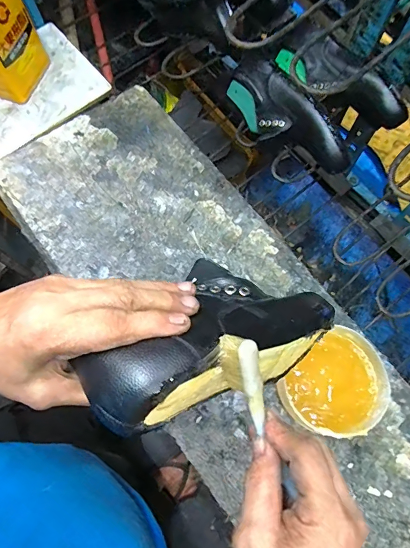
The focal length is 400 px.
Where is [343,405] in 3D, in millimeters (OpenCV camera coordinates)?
(202, 192, 580)

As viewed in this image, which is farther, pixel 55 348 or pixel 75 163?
pixel 75 163

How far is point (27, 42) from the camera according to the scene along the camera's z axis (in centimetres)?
93.5

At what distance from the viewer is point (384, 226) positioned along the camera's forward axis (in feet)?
3.439

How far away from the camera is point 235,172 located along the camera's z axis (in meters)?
1.297

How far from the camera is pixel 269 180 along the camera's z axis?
148.8 centimetres

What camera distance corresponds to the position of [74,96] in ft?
3.296

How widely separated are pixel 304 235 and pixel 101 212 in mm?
918

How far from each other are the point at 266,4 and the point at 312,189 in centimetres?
81.6

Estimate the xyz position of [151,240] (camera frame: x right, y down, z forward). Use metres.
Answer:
(-0.093, -0.058, 0.695)

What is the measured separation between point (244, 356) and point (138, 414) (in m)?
0.080

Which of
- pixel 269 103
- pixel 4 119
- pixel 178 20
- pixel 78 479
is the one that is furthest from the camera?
pixel 4 119

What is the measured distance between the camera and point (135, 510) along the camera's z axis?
1.264ft

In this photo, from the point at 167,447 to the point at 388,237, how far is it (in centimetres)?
87.4

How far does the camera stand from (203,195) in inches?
28.71

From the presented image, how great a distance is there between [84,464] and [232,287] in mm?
231

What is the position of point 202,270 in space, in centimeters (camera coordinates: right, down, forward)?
(-0.2, -0.3, 38.2)

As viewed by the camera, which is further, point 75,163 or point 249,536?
point 75,163

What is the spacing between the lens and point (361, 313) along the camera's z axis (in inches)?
54.06

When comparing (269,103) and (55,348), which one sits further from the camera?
(269,103)

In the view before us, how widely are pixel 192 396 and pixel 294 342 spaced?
106 mm

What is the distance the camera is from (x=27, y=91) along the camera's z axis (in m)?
1.007

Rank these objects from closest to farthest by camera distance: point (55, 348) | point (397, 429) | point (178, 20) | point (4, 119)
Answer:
point (55, 348)
point (397, 429)
point (178, 20)
point (4, 119)
